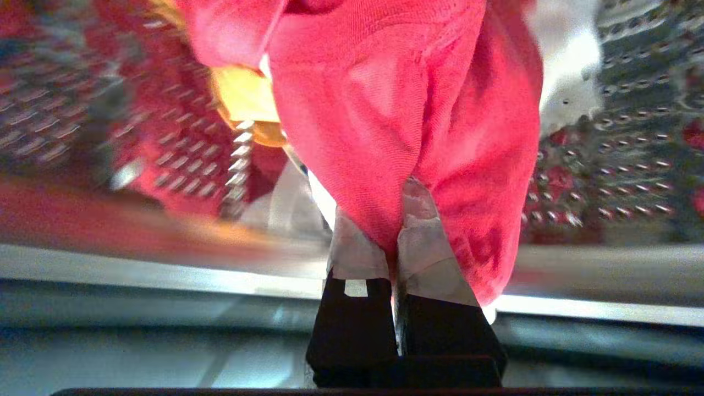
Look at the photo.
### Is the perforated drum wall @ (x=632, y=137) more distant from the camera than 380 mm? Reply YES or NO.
NO

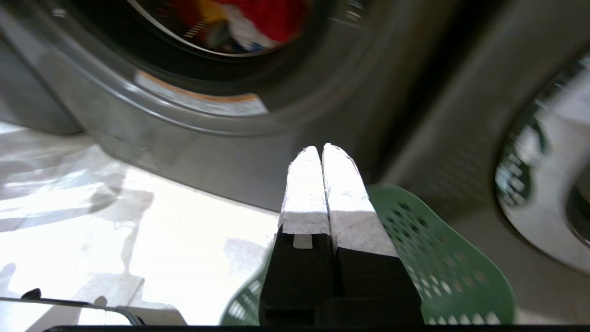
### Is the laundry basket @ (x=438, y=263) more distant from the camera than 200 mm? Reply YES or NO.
YES

